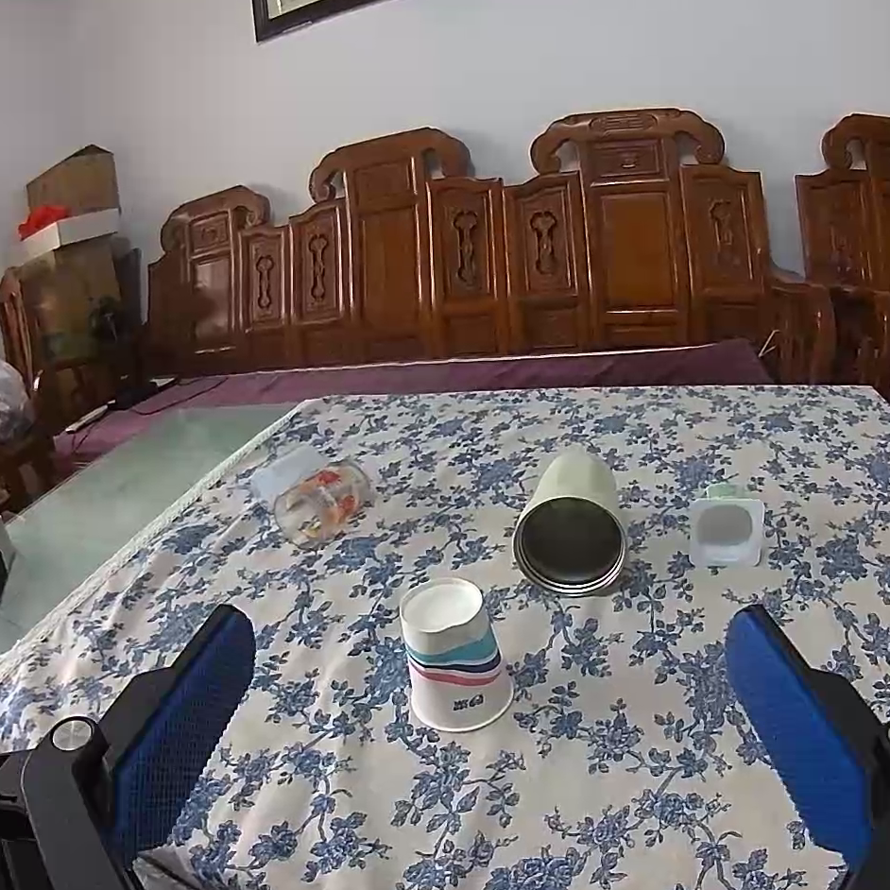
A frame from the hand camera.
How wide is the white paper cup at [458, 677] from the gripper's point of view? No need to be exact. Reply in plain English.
6 centimetres or so.
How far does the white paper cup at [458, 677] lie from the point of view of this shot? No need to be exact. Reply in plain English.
34 centimetres.
